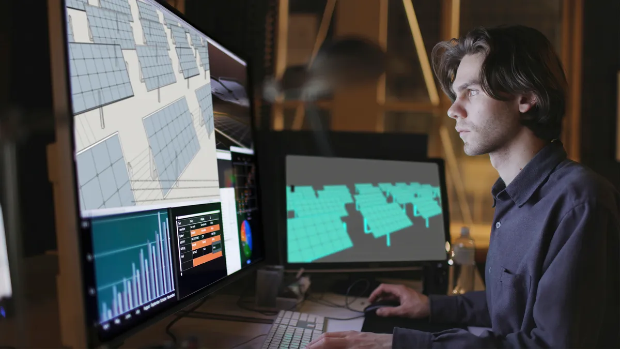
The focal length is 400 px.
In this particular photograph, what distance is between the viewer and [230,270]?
0.95 m

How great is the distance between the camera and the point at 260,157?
4.42 ft

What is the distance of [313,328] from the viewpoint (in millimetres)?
919

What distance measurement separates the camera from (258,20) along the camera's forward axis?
1684 mm

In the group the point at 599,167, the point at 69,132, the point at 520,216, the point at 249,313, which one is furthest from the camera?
the point at 599,167

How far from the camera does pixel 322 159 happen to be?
1258mm

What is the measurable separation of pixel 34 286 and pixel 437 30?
2954mm

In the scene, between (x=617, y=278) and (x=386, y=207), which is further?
(x=386, y=207)

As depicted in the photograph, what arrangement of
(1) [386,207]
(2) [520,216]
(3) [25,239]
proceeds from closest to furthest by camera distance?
(2) [520,216] < (1) [386,207] < (3) [25,239]

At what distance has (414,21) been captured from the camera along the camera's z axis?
3096 mm

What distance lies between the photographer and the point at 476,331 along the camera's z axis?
1.02m

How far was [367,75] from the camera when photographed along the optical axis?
1.37m

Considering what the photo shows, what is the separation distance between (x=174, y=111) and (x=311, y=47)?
2.49 m

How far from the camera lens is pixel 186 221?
77 cm

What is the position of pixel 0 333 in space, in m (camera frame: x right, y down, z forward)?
(-0.65, 0.33, 0.83)

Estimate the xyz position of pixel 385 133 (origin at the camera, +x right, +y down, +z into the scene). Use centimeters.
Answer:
(26, -15, 139)

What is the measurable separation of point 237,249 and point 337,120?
2.23 metres

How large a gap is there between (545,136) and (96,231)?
3.04ft

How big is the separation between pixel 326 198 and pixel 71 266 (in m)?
0.81

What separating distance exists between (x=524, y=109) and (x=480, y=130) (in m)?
0.10

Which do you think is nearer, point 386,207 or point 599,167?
point 386,207

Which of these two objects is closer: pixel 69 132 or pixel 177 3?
pixel 69 132

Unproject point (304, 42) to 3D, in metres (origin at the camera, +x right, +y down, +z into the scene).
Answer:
(-0.04, -1.03, 3.08)
